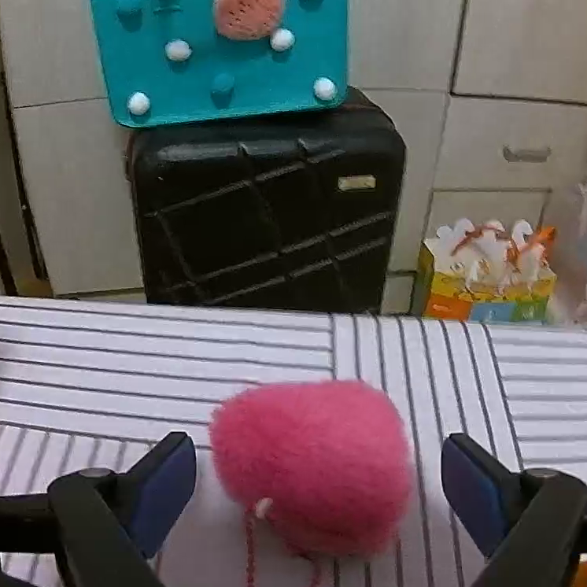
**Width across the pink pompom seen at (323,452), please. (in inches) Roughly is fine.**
around 2 in

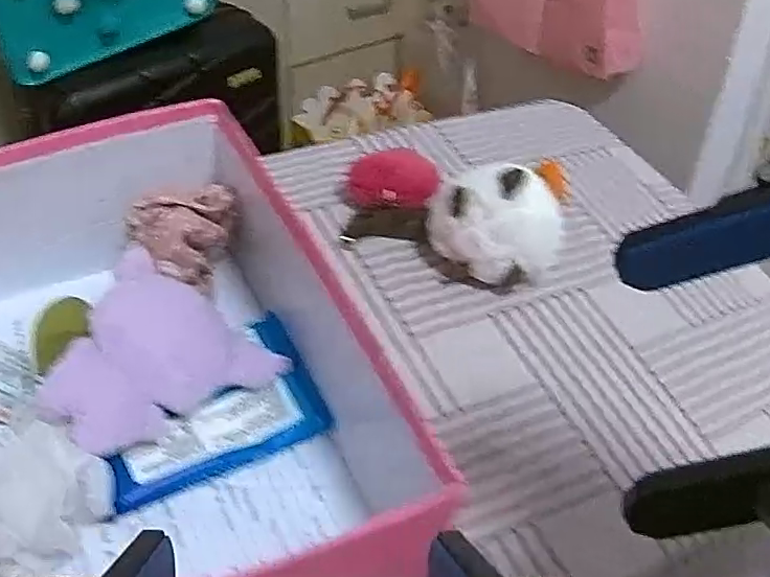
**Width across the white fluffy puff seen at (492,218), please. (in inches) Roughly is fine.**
around 3 in

